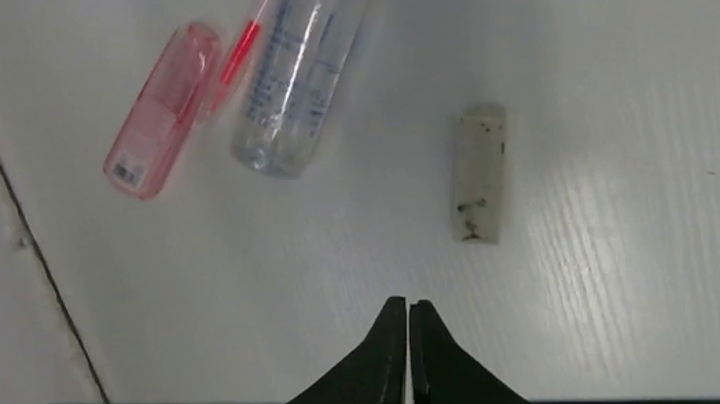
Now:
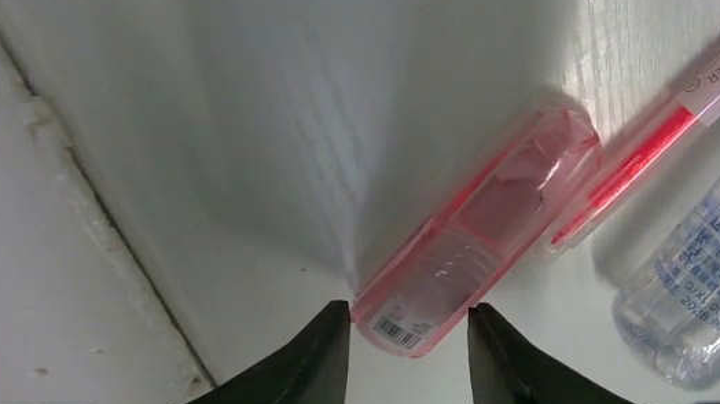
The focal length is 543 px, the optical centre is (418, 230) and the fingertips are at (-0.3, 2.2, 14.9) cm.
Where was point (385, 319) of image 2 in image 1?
[118, 164]
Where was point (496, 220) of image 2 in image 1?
[169, 92]
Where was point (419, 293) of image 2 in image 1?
[134, 143]
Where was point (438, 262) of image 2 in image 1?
[141, 121]
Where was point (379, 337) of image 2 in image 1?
[116, 179]
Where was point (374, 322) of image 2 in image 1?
[112, 167]
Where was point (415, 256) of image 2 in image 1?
[129, 118]
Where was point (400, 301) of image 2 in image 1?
[124, 150]
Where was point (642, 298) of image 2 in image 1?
[244, 131]
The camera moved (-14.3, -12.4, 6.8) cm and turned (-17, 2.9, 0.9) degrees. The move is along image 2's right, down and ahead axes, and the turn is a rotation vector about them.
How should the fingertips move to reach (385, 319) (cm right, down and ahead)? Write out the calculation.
Match in image 1: (118, 164)
Lens distortion: small
With the camera's turn undone = (118, 164) rotated by (17, -2.9, -0.9) degrees = (50, -10)
Parallax in x = 50 − 385 = -335 px
Pixels from centre = 50 − 418 = -368 px
Depth = (focal length × move right − pixels from centre × move ahead) ÷ parallax = (543 × (-14.3) − (-368) × 6.8) ÷ (-335) = (-7764.9 − (-2502.4)) ÷ (-335) = -5262.5 ÷ (-335) = 15.7 cm
Right of the camera = (x − centre x) × depth ÷ focal length = (385 − 418) × 15.7 ÷ 543 = -1.0 cm
Down from the camera = (y − centre y) × depth ÷ focal length = (319 − 230) × 15.7 ÷ 543 = 2.6 cm
Offset = (right, down, depth) − fingertips = (-1.0, 2.6, 15.7) − (-0.3, 2.2, 14.9) = (-0.7, 0.4, 0.8) cm
Would the fingertips close on that exact spot? yes
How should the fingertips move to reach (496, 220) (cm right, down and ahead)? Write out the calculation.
Match in image 1: (169, 92)
Lens distortion: small
With the camera's turn undone = (169, 92) rotated by (17, -2.9, -0.9) degrees = (94, -101)
Parallax in x = 94 − 496 = -402 px
Pixels from centre = 94 − 418 = -324 px
Depth = (focal length × move right − pixels from centre × move ahead) ÷ parallax = (543 × (-14.3) − (-324) × 6.8) ÷ (-402) = (-7764.9 − (-2203.2)) ÷ (-402) = -5561.7 ÷ (-402) = 13.8 cm
Right of the camera = (x − centre x) × depth ÷ focal length = (496 − 418) × 13.8 ÷ 543 = 2.0 cm
Down from the camera = (y − centre y) × depth ÷ focal length = (220 − 230) × 13.8 ÷ 543 = -0.3 cm
Offset = (right, down, depth) − fingertips = (2.0, -0.3, 13.8) − (-0.3, 2.2, 14.9) = (2.3, -2.5, -1.1) cm
Would the fingertips close on that exact spot? no
